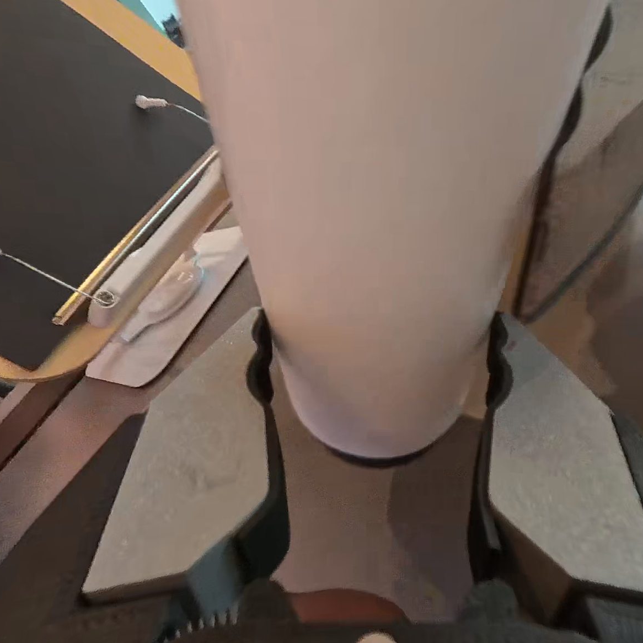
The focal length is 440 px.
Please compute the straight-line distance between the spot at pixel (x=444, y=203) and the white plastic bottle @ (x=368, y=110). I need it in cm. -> 2.0 cm.
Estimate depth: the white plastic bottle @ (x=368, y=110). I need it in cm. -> 6.4 cm.
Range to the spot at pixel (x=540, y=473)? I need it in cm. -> 7.1 cm.
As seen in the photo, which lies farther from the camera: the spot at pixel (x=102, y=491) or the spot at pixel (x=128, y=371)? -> The spot at pixel (x=128, y=371).
